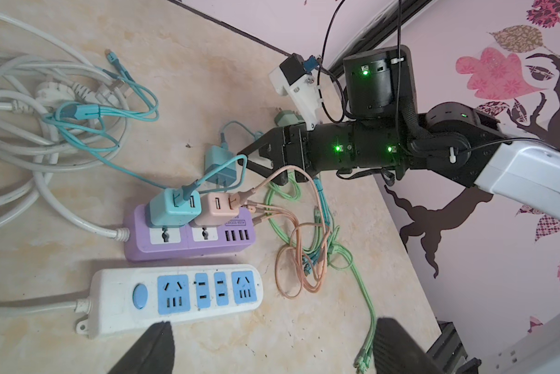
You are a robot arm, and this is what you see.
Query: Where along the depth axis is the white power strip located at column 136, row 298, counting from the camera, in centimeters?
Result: The white power strip located at column 136, row 298 sits about 28.2 centimeters away.
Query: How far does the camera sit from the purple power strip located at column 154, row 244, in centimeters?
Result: It's roughly 31.7 centimeters from the lens.
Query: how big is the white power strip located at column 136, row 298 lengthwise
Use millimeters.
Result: I make the white power strip located at column 136, row 298 about 188 millimeters.
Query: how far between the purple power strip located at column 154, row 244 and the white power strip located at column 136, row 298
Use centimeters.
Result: Estimated: 5.2 centimeters.
